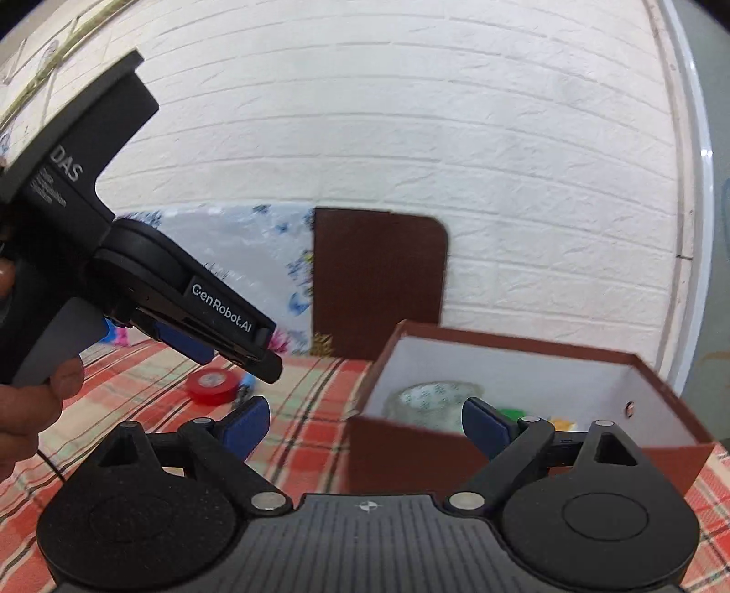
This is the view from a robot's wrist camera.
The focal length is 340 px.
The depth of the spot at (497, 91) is 42 centimeters.
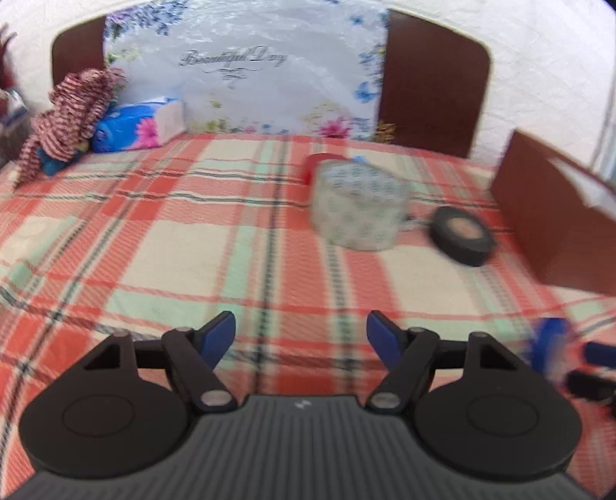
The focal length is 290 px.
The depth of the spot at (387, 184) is 26 centimeters.
